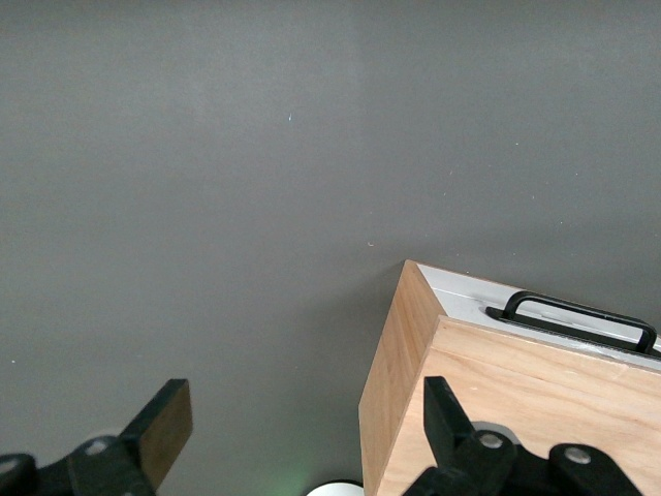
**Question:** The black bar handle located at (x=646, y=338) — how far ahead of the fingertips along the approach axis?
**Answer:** Around 0.268 metres forward.

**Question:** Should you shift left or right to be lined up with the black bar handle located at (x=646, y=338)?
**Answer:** Right, no doubt.

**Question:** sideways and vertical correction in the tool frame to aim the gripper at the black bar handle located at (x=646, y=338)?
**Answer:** The gripper should go 0.353 metres right and 0.056 metres down.

